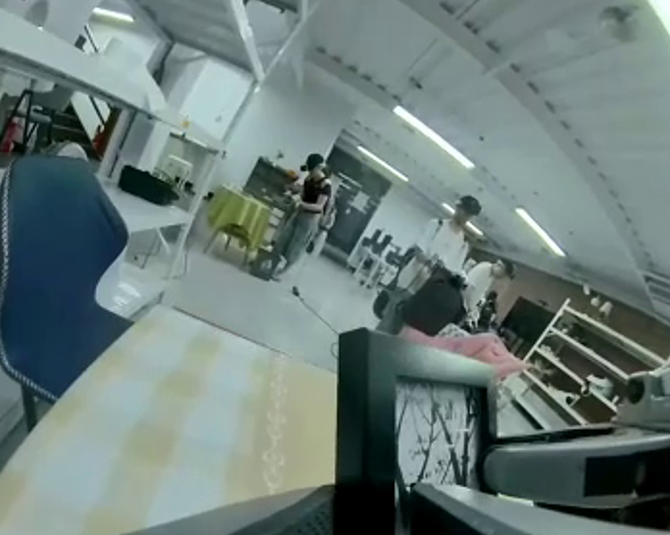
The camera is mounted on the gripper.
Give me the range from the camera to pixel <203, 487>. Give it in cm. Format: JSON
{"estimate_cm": 15.8}
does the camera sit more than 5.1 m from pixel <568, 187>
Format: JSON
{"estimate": false}
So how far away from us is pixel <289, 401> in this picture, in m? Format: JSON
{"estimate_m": 0.289}
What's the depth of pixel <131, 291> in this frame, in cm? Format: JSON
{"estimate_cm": 142.5}
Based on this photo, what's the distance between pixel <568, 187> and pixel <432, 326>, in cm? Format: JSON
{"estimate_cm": 272.7}
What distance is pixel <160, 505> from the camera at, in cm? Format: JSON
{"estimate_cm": 13.4}
